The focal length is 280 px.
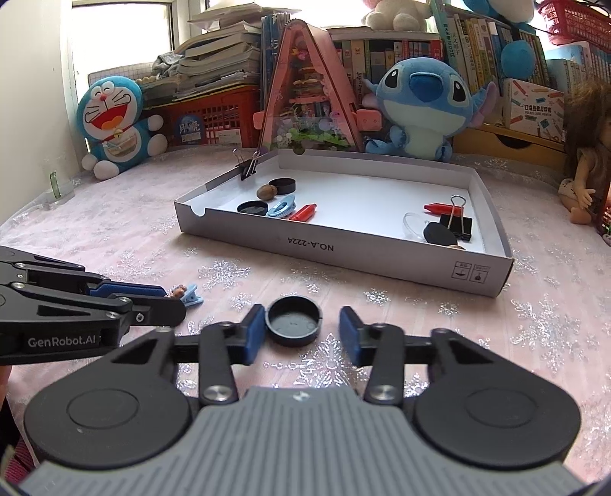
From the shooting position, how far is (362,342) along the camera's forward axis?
0.308 feet

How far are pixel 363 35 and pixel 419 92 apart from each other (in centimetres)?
20.6

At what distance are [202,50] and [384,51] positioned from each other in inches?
14.62

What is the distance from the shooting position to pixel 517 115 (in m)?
0.35

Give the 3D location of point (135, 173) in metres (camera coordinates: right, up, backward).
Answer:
(-0.360, 0.151, -0.530)

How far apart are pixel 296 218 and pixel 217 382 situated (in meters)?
0.22

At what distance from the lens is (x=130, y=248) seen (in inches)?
10.32

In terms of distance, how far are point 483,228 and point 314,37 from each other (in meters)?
0.34

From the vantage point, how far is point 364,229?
0.27 meters

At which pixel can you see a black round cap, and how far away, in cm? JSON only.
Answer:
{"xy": [293, 321], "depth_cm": 15.7}

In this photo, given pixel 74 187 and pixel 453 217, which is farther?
pixel 74 187

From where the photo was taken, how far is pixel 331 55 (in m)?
0.38

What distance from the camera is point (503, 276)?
0.536ft

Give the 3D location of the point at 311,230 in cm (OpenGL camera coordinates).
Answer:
(0.7, 0.9, -20.9)

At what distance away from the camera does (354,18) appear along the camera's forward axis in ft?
1.69

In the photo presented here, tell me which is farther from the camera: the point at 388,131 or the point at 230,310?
the point at 388,131

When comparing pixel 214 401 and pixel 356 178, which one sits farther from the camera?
pixel 356 178

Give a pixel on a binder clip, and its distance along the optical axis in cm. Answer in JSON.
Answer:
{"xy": [246, 166], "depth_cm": 36.3}

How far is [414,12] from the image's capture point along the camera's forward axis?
387 mm
